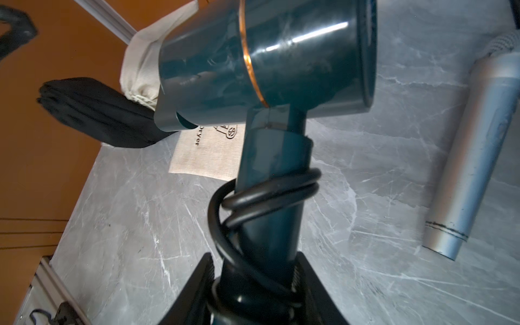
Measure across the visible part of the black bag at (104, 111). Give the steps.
Real size ≈ 10.0 cm
Opposite edges: (93, 137), (115, 90)
Size in the image = √((115 - 93)² + (137 - 90)²) = 52 px
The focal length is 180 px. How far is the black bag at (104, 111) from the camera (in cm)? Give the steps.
Distance from the camera = focal length · real size / size in the image = 180 · 10.0 / 52 = 34.6 cm
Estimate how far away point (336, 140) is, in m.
0.277
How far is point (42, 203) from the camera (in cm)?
53.5
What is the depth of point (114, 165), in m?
0.525
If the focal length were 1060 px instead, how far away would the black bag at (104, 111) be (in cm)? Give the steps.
Distance from the camera = focal length · real size / size in the image = 1060 · 10.0 / 52 = 203.8 cm
